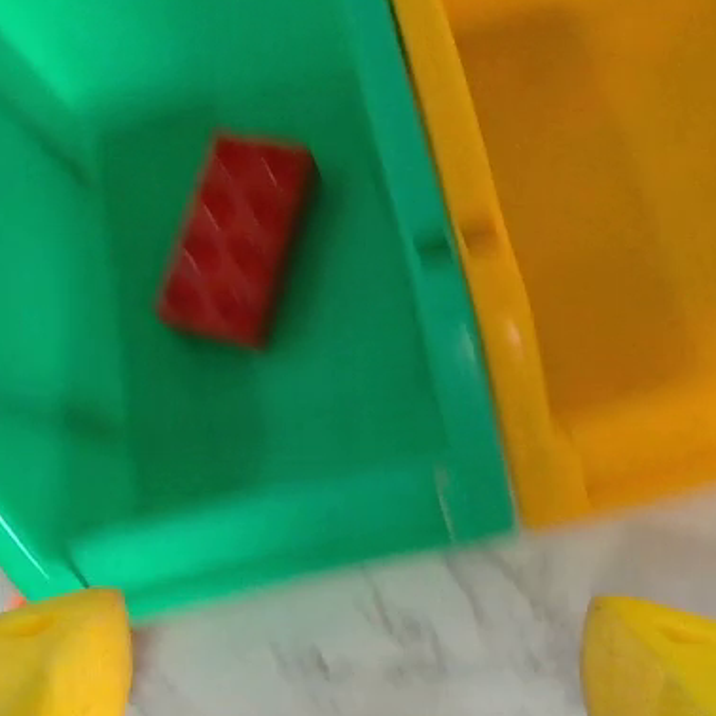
Tapping the containers at x=222, y=512 on its left edge sends it which way, toward the centre or away from the centre of the image?
Toward the centre.

After flipping this image so top swaps with bottom, is the containers at x=222, y=512 on the right or left?
Left.

